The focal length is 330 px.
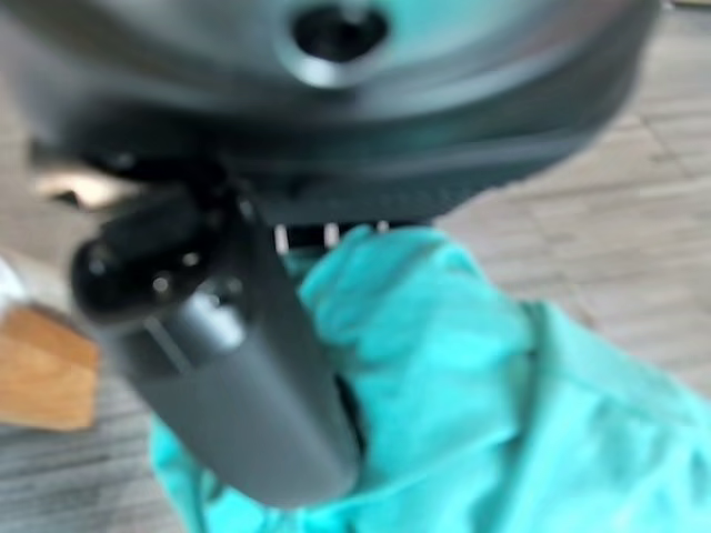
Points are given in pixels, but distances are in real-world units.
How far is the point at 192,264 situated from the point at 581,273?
34.26 inches

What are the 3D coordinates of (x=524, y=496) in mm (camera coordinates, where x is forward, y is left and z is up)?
(70, -36, -46)

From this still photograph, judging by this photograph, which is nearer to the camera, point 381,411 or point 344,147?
point 344,147

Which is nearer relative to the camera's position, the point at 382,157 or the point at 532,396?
the point at 382,157

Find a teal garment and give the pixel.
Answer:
(478, 411)

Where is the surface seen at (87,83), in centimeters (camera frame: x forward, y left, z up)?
(4.4, 3.5, 2.6)

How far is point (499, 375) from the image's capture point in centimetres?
8.3

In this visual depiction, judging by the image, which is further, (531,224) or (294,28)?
(531,224)

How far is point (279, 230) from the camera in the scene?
0.125m

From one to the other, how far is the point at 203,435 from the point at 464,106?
59mm

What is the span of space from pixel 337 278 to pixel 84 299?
0.211 feet

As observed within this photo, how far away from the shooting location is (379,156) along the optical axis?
0.056 m

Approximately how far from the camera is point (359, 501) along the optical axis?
3.35 inches

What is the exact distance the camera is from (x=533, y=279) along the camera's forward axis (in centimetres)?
72.6

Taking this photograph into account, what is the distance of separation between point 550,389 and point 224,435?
0.076 metres

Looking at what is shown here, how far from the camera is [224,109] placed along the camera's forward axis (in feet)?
0.158

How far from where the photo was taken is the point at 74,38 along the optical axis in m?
0.040

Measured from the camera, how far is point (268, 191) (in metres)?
0.064
